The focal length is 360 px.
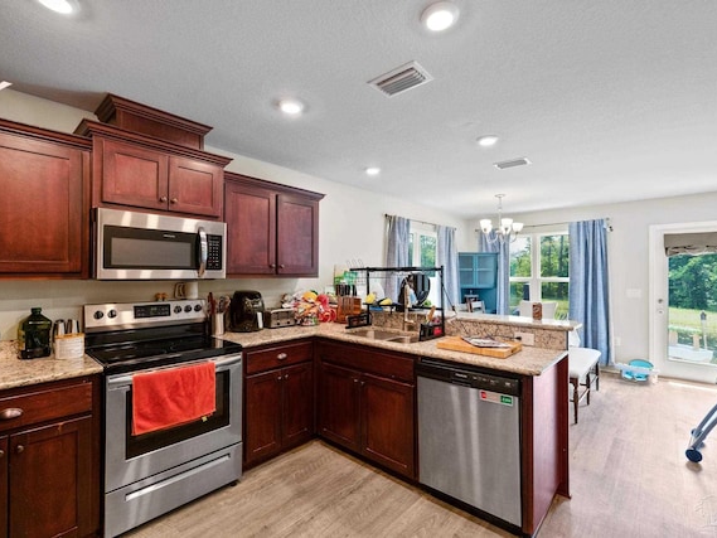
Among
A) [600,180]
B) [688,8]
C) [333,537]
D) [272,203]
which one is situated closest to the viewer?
[688,8]

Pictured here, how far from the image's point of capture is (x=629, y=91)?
6.97 ft

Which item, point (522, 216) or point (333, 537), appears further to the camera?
point (522, 216)

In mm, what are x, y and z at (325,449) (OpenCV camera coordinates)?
(-255, 1409, 2859)

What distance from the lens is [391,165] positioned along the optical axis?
3629 mm

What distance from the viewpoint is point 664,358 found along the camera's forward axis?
497 cm

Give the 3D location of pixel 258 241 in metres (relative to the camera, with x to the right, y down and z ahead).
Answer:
(-0.83, -0.23, 3.07)

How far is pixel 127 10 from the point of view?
5.05 feet

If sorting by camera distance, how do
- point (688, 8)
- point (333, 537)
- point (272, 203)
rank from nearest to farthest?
1. point (688, 8)
2. point (333, 537)
3. point (272, 203)

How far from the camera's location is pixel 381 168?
3708 millimetres

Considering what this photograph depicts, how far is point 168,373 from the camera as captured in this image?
81.0 inches

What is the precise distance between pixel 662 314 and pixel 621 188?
77.4 inches

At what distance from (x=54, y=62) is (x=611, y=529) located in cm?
390

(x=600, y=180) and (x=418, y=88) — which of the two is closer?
(x=418, y=88)

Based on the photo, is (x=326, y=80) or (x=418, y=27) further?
(x=326, y=80)

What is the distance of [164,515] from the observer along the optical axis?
211 centimetres

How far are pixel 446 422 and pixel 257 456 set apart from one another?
4.44 feet

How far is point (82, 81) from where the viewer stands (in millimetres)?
2102

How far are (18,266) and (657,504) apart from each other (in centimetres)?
392

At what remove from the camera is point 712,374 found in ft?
15.3

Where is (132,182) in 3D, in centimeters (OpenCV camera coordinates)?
(-141, -55, 230)

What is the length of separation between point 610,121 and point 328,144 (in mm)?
2081

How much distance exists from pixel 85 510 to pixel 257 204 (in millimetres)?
2196
